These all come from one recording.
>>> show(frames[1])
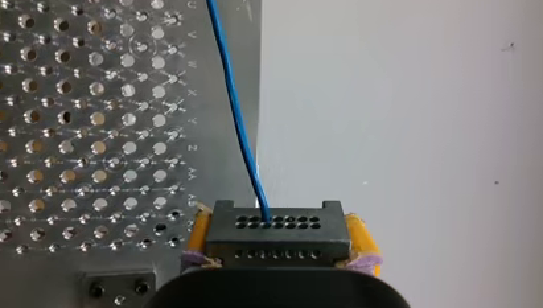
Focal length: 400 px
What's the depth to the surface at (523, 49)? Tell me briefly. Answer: The depth is 36.1 centimeters.
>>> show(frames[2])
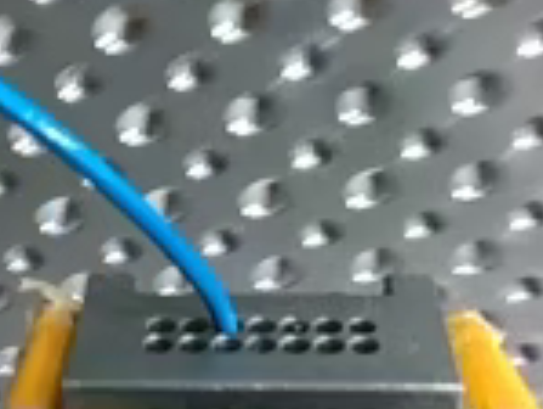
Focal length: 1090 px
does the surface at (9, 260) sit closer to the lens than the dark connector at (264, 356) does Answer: no
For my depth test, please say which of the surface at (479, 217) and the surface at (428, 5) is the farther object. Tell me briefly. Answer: It's the surface at (479, 217).
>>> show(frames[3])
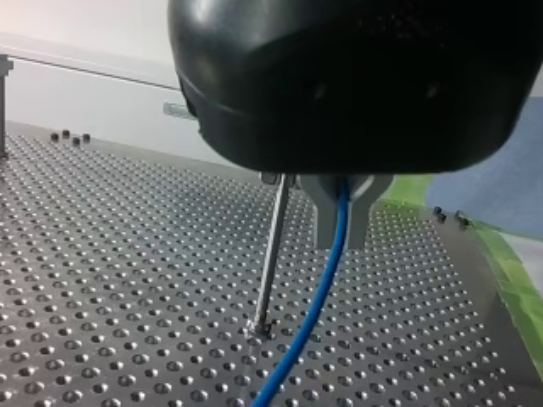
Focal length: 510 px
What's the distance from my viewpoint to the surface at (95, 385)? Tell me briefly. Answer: The depth is 27.5 centimeters.
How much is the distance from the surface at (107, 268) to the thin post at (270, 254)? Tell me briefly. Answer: Somewhere around 14.3 centimeters.
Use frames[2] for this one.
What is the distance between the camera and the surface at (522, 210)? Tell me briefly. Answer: Approximately 21.2 centimeters.
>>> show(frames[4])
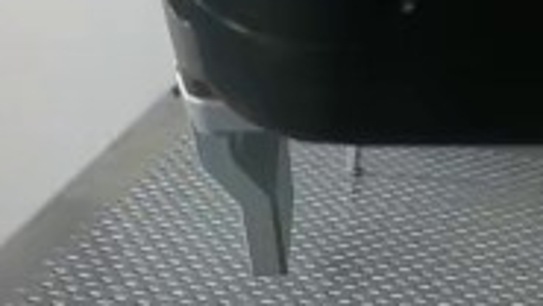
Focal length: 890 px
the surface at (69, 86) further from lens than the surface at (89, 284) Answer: yes
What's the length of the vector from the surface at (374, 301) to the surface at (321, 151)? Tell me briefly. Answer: That's roughly 26.2 centimeters.
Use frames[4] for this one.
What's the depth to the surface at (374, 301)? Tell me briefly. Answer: Approximately 71.8 centimeters.
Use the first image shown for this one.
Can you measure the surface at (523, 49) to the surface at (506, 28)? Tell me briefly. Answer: Estimated: 2.7 centimeters.
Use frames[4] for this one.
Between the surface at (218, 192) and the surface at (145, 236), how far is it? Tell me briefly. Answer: Straight line: 10.0 centimeters.
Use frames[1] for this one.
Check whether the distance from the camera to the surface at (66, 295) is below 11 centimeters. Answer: no
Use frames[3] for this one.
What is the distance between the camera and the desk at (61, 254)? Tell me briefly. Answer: Somewhere near 40.6 centimeters.
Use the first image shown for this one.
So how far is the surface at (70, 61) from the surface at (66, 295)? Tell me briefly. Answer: roughly 16.2 centimeters
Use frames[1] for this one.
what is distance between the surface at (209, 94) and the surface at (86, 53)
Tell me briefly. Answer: It comes to 8.4 centimeters.
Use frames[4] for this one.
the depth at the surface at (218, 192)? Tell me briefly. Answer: The surface at (218, 192) sits about 87.0 centimeters away.
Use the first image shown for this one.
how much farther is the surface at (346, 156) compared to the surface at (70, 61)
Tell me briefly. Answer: 6.7 centimeters farther.
